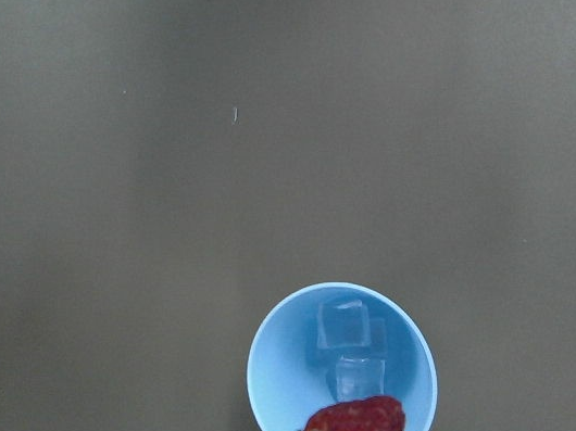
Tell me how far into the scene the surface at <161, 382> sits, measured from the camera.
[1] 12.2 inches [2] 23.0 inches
[1]
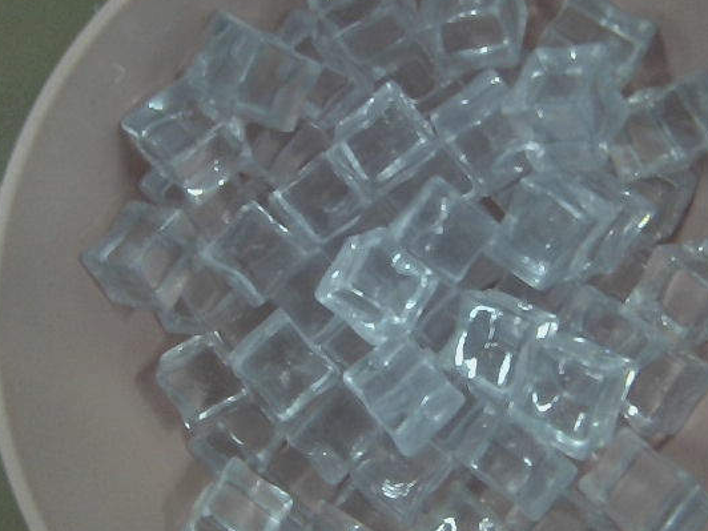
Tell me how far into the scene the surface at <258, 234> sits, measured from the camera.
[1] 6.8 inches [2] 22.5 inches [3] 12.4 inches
[1]
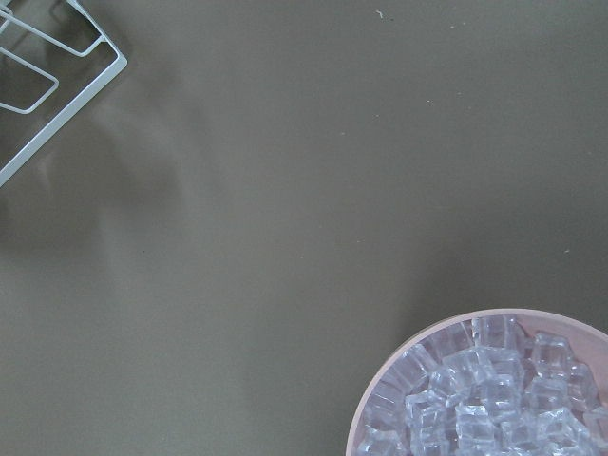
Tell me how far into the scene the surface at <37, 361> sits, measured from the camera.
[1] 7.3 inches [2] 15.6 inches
[2]
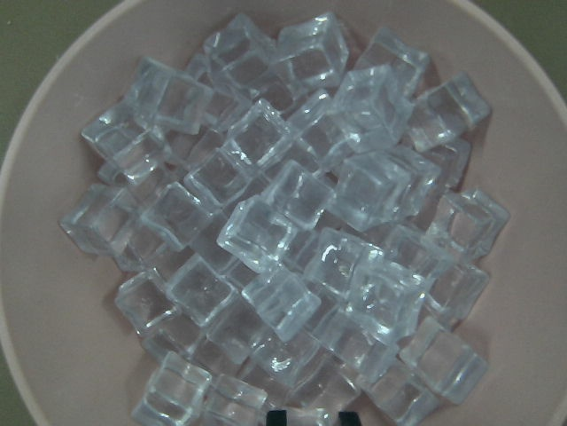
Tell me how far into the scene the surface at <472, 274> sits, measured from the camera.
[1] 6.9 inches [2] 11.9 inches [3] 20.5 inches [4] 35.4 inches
[1]
